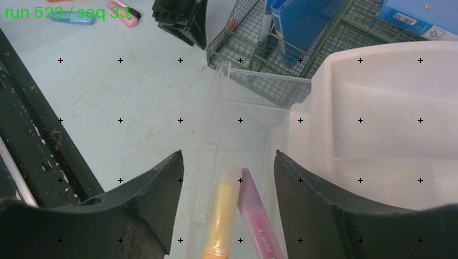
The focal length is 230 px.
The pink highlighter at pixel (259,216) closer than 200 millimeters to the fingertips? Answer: Yep
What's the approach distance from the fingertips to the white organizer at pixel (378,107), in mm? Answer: 73 millimeters.
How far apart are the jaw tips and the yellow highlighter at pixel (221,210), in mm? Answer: Looks like 70 millimeters.
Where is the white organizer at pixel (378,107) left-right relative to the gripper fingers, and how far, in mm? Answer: Looks like 142 millimeters to the right.
